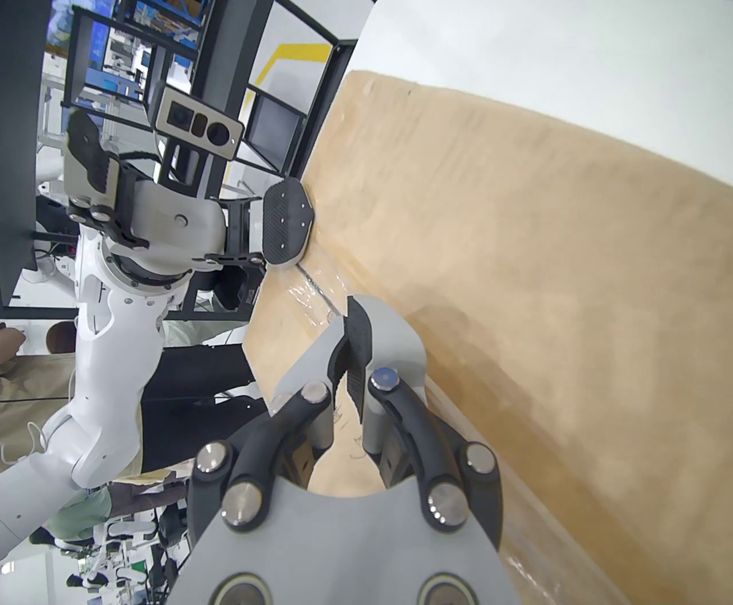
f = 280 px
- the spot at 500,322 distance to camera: 4 in.
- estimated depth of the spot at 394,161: 6 in.
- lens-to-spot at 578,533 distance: 3 in.
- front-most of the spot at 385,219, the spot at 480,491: The spot at 480,491.
